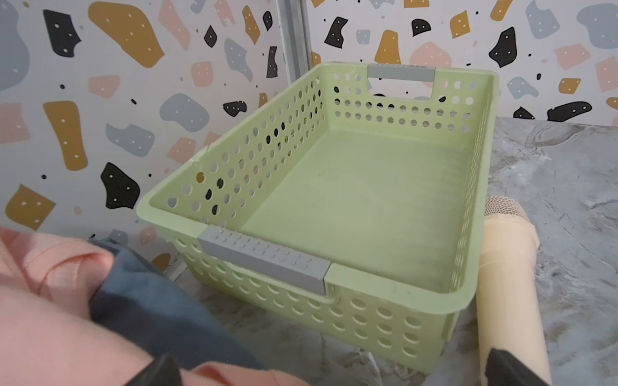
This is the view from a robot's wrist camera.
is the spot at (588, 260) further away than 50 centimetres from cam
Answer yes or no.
no

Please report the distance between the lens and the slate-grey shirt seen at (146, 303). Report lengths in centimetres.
About 15.3 centimetres.

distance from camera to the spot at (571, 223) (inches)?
I'd estimate 9.9 inches.

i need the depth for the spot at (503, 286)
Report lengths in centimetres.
Maybe 17.8 centimetres.

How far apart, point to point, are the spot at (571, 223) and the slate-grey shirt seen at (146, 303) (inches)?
12.6 inches

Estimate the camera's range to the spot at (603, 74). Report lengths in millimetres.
349 millimetres.

